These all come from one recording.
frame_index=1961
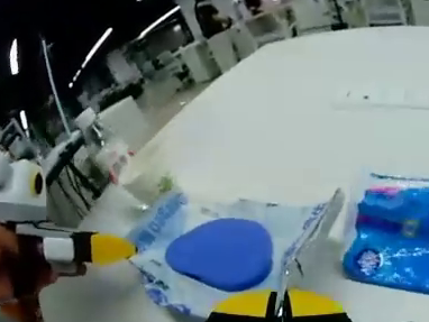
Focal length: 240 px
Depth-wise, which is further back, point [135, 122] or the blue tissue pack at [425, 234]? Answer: point [135, 122]
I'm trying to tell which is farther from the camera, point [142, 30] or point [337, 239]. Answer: point [142, 30]
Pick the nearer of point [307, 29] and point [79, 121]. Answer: point [79, 121]
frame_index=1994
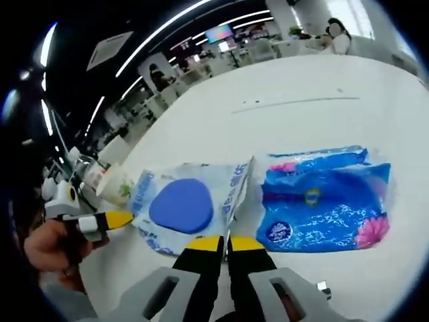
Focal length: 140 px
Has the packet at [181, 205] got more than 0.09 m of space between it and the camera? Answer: yes
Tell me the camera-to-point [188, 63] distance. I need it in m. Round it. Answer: 2.11 m
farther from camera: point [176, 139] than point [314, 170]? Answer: yes
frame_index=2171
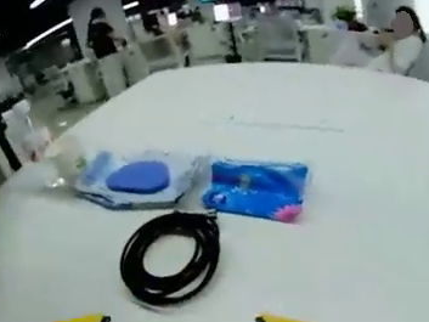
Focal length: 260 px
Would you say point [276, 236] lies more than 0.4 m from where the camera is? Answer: no
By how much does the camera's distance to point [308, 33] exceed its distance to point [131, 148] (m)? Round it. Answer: 2.17 m
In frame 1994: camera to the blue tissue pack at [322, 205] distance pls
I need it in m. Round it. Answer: 0.10 m
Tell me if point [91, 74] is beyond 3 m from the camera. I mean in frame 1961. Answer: yes
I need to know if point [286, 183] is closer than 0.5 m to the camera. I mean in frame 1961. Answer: yes
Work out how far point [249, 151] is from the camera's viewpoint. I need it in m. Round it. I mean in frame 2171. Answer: 0.43 m
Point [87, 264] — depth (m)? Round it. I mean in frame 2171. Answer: 0.26 m
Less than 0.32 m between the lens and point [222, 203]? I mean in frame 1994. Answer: yes
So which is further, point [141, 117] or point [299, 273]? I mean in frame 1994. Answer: point [141, 117]
